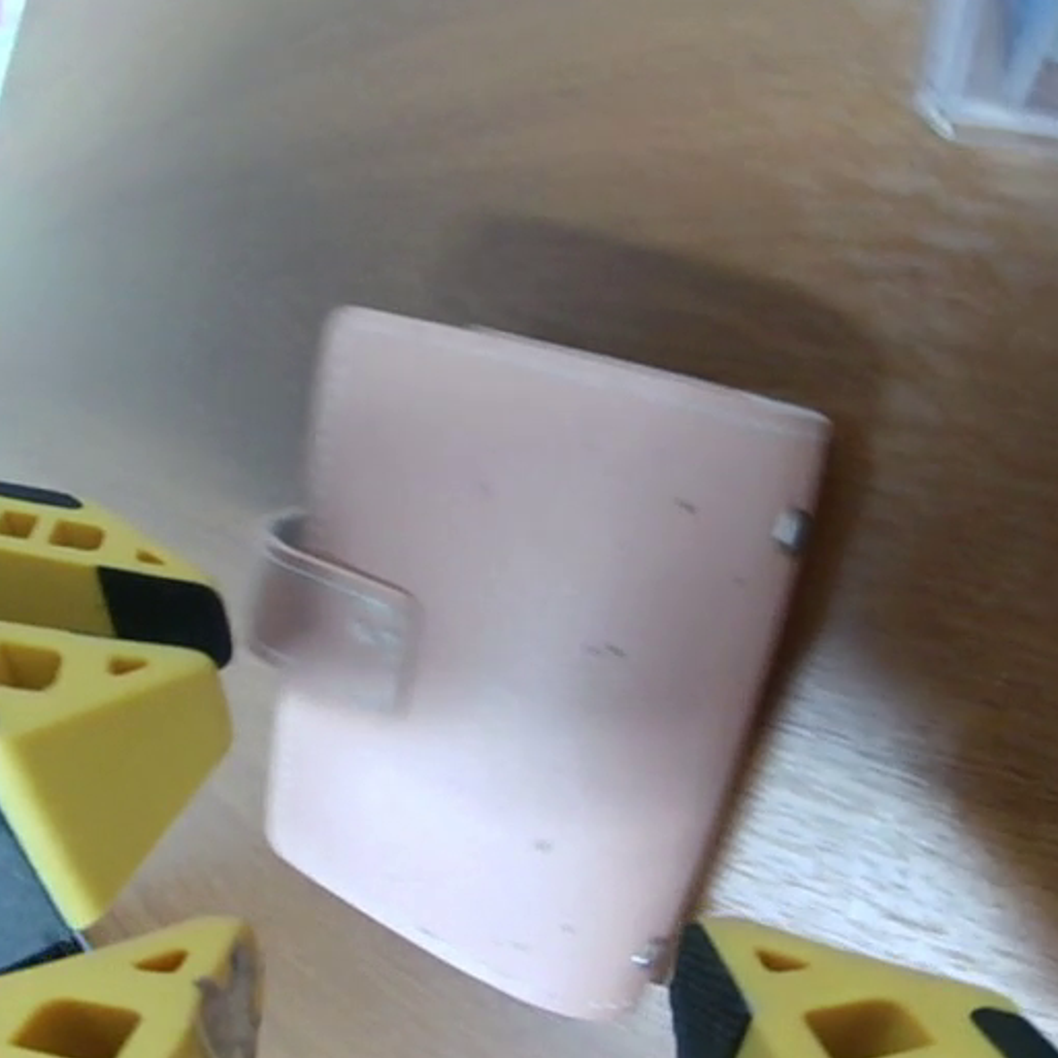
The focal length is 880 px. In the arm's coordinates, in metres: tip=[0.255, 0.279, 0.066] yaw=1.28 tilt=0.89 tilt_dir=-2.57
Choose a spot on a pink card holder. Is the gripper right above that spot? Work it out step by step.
Pink card holder: pixel (522, 601)
Going straight down, the gripper lands at: (720, 831)
Offset right in the picture ≈ -0.024 m
Offset up in the picture ≈ 0.037 m
Picture right, in the arm's axes = (cos(yaw), sin(yaw)) = (cos(1.28), sin(1.28)) = (0.287, 0.958)
Picture up, in the arm's axes = (-sin(yaw), cos(yaw)) = (-0.958, 0.287)
Move = offset right × picture right + offset up × picture up = -0.024 × (0.287, 0.958) + 0.037 × (-0.958, 0.287) = (-0.042, -0.012) m
Goal = tip + move = (0.255, 0.279) + (-0.042, -0.012) = (0.213, 0.267) m
Length of the move = √((-0.042)² + (-0.012)²) = 0.044 m
Lined up (within 0.02 m)? 0.044 ≥ 0.02, so no
